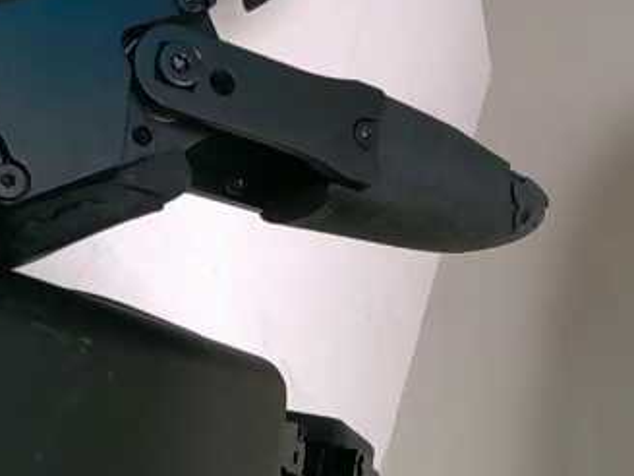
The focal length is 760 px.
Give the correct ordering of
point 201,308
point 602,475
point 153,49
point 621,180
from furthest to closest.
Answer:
point 621,180
point 602,475
point 201,308
point 153,49

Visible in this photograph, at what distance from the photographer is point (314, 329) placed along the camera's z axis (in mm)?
515

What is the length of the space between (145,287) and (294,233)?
0.16 m

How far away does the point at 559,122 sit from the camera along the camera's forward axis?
1.14 meters

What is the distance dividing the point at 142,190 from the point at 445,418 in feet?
2.93

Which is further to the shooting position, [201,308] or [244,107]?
[201,308]

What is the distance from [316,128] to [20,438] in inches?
1.95

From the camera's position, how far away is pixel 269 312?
45.1 cm

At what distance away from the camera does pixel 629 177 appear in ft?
3.46

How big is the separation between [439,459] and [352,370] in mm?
371

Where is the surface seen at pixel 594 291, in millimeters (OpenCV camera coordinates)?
(336, 62, 977)

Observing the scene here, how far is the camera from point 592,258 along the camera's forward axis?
39.45 inches

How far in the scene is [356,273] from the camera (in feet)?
1.90

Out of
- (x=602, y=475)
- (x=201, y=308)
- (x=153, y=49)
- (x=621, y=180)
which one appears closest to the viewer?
(x=153, y=49)

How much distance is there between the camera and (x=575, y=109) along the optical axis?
45.00 inches

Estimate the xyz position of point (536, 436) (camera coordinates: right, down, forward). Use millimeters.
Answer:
(240, 218, 895)

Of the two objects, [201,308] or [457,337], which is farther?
[457,337]

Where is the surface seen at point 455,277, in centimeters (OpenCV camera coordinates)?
(18.0, 5.0, 104.2)

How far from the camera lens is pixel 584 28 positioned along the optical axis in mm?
1221

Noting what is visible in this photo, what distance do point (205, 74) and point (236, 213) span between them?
1.049ft

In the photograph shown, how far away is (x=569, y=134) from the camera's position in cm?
112.1

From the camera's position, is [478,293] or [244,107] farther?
[478,293]

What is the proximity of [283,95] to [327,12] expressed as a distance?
435 mm
